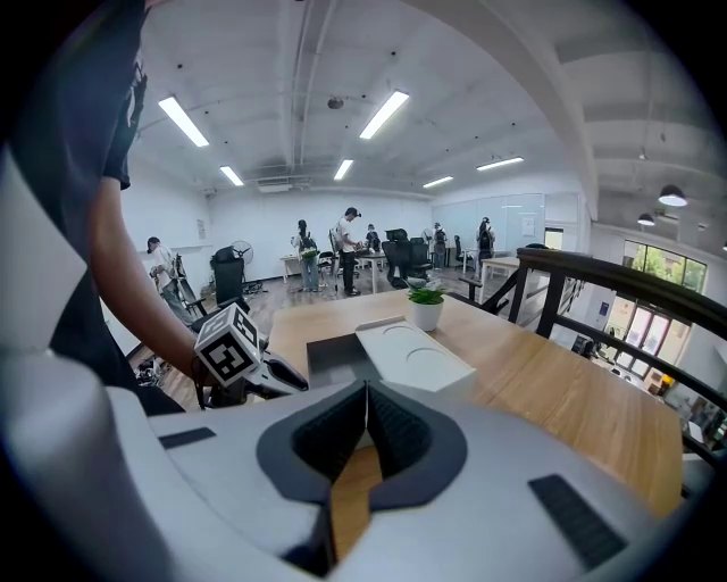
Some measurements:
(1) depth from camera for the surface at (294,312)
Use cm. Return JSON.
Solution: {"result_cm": 73.1}
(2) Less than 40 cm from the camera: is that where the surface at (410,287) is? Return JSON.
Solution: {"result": false}
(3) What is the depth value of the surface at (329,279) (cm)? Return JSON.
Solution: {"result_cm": 478.0}
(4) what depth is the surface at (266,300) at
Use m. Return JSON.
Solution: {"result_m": 3.370}
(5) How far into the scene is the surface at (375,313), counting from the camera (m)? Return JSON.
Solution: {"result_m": 0.681}
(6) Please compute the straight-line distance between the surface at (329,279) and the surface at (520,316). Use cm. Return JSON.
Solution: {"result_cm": 452.3}
